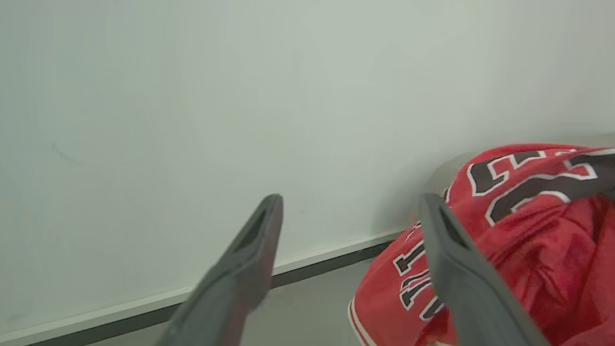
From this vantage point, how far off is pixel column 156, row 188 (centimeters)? 55.7 cm
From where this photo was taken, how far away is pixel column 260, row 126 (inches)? 23.2 in
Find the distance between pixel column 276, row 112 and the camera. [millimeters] 589 mm
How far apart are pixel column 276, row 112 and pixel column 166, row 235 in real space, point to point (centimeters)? 27.9 cm
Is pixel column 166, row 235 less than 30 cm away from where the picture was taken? no
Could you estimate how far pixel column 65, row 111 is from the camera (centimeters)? 46.1 cm
